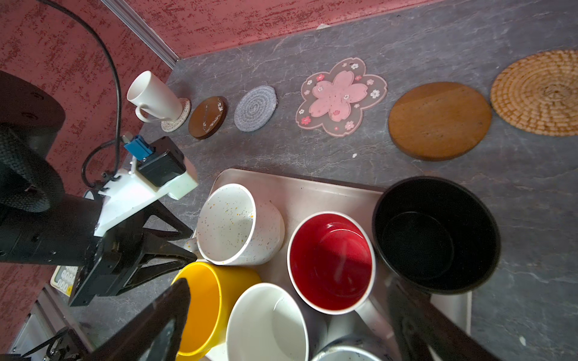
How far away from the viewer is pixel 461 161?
9.69 inches

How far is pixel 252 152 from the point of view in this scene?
0.399 m

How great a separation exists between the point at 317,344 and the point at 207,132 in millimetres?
423

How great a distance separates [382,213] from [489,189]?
136mm

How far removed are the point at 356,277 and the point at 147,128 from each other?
2.238ft

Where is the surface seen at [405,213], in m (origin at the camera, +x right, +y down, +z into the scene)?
(0.142, 0.041, 0.240)

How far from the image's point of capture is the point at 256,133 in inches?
16.29

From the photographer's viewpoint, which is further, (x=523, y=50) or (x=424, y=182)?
(x=523, y=50)

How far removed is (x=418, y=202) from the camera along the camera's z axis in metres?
0.213

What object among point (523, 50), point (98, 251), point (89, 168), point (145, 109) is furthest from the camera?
point (89, 168)

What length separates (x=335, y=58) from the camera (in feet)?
1.297

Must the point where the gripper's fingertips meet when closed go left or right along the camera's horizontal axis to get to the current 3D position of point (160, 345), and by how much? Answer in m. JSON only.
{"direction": "left", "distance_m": 0.050}

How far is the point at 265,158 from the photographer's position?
14.98 inches

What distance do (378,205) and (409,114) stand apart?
0.177 meters

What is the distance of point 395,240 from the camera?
0.234 m

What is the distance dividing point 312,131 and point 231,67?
331mm

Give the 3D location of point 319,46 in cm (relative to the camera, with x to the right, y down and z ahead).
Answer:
(7.3, -25.5, 42.5)

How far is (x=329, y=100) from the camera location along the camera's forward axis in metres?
0.362

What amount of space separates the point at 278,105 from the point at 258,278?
11.83 inches

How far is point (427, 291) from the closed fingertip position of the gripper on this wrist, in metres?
0.112

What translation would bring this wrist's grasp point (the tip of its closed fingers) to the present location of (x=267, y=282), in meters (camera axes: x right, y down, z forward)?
(-0.026, 0.092, 0.198)

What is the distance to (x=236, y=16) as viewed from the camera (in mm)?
521

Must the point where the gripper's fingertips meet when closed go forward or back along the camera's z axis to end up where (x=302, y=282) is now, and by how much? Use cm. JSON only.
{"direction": "forward", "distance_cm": 11.2}

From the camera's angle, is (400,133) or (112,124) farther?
(112,124)

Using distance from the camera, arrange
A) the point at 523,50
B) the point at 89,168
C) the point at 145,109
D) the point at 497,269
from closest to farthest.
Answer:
1. the point at 497,269
2. the point at 523,50
3. the point at 145,109
4. the point at 89,168

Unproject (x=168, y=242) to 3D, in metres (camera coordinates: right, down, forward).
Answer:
(-0.129, 0.068, 0.223)
